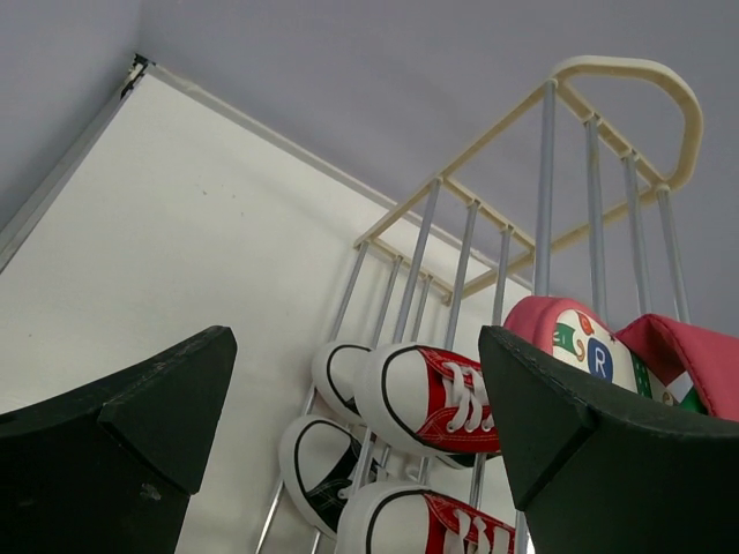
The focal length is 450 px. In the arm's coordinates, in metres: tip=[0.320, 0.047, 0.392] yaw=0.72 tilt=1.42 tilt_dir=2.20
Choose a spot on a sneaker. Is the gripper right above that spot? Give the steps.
Sneaker: at (390, 518)
Going straight down, the gripper lands at: (161, 464)
Offset right in the image ≈ 0.115 m
Offset up in the image ≈ -0.051 m
Image right, in the arm's axes = (cos(yaw), sin(yaw)) = (cos(0.72), sin(0.72)) = (0.752, 0.659)
Image up, in the arm's axes = (-sin(yaw), cos(yaw)) = (-0.659, 0.752)
Move = offset right × image right + offset up × image up = 0.115 × (0.752, 0.659) + (-0.051) × (-0.659, 0.752) = (0.120, 0.037) m
New position = tip + move = (0.320, 0.047) + (0.120, 0.037) = (0.440, 0.084) m
Length of the move = √(0.120² + 0.037²) = 0.126 m
Lined up (within 0.02 m)? 0.126 ≥ 0.02, so no
